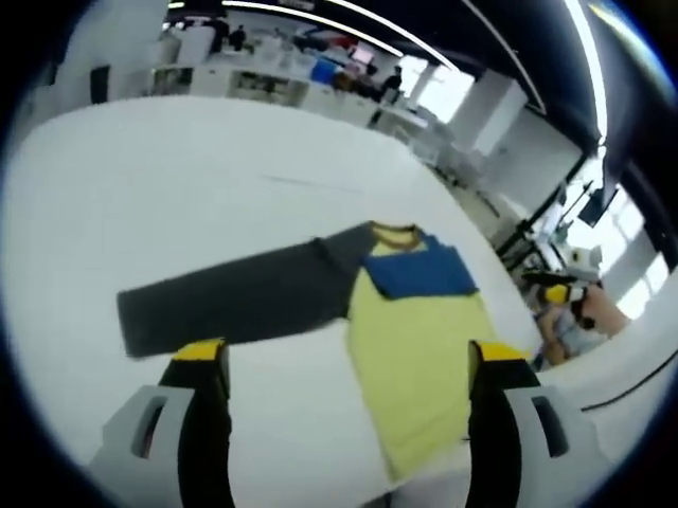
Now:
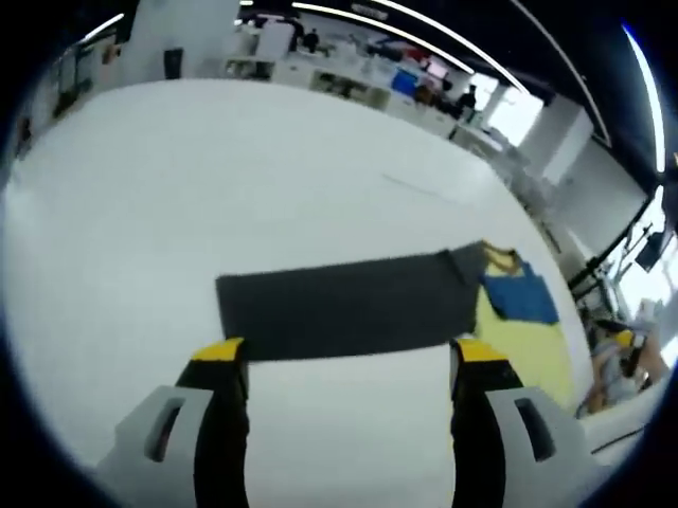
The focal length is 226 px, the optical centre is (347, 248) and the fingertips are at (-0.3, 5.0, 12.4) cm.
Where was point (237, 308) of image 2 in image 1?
[133, 317]
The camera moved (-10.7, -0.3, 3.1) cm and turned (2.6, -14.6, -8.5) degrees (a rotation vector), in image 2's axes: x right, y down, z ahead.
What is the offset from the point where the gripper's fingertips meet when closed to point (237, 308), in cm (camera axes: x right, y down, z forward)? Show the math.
Same point in image 1: (133, 317)
Lens distortion: too large to triangulate
Depth ≈ 18.8 cm
Right of the camera ≈ -10.4 cm
Down from the camera ≈ 5.6 cm
Offset = (right, down, depth) - fingertips = (-10.4, 5.6, 18.8) - (-0.3, 5.0, 12.4) = (-10.1, 0.6, 6.4) cm
Is that point where the fingertips would close? no
